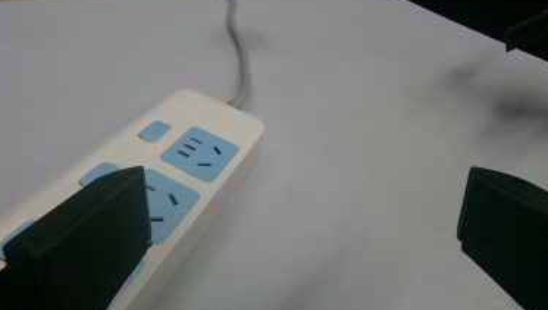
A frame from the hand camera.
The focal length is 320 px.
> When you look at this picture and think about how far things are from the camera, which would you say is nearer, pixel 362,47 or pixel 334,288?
pixel 334,288
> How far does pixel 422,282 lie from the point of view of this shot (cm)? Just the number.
18.8
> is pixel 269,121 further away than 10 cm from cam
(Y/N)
Y
